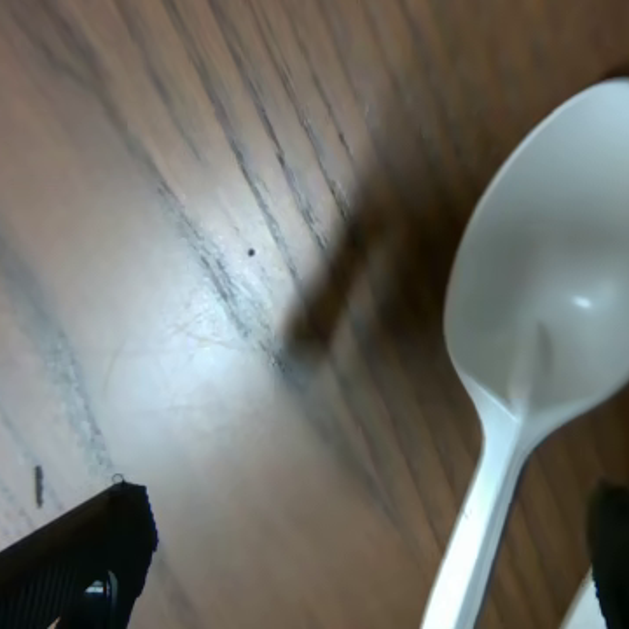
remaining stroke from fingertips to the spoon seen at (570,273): 23 mm
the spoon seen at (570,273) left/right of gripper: Right
